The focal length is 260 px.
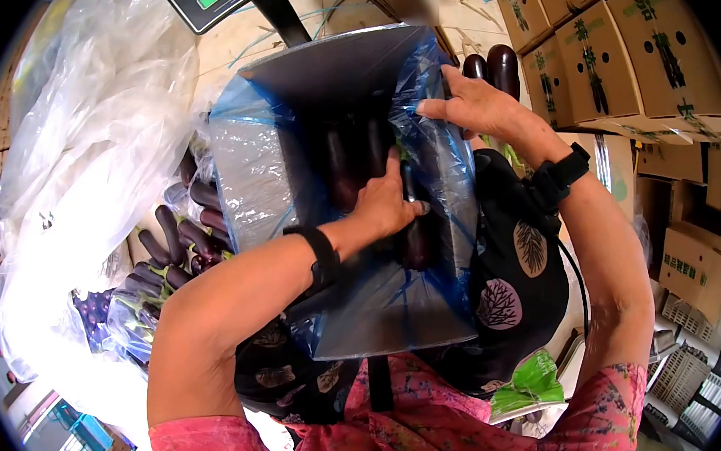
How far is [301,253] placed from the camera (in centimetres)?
22.8

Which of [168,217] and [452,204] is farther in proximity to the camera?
[168,217]

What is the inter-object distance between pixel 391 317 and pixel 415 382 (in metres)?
0.125

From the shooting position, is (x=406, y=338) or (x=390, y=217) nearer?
(x=406, y=338)

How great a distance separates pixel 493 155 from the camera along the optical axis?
352 mm

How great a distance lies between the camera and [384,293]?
358 millimetres

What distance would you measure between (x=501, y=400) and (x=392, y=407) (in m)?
0.465

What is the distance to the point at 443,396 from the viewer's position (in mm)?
299

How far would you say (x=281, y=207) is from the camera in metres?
0.293

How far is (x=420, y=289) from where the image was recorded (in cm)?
34.7

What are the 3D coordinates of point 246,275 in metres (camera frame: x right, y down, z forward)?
(-0.090, 0.039, 0.189)

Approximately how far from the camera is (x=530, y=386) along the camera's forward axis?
1.854ft

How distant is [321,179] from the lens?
0.412 meters

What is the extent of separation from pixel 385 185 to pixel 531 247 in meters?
0.192

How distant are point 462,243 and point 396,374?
8.29 inches

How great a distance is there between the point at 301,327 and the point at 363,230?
13.1 cm

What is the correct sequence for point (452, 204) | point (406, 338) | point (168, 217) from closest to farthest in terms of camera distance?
point (406, 338), point (452, 204), point (168, 217)

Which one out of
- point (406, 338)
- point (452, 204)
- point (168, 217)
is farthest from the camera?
point (168, 217)

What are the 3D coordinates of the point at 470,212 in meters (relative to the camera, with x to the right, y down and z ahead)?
(0.144, -0.018, 0.318)

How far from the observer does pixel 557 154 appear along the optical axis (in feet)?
0.542

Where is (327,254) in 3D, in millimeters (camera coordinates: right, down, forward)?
(-31, 28, 243)

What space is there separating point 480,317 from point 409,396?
0.543 ft
